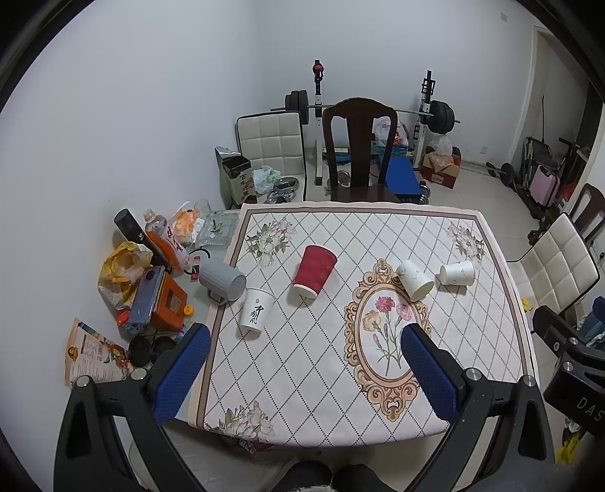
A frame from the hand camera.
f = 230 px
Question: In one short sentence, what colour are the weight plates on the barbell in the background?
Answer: The weight plates are black.

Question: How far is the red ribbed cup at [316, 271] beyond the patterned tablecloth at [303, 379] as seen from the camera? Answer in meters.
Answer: ~0.092 m.

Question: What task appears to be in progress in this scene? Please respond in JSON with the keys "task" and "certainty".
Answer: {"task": "handling or arranging the cups on the table", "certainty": "moderate"}

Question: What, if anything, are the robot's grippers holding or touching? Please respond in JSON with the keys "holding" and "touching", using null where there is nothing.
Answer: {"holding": null, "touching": null}

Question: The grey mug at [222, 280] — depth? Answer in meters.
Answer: ~0.534 m.

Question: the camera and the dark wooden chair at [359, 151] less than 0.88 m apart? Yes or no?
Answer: No.

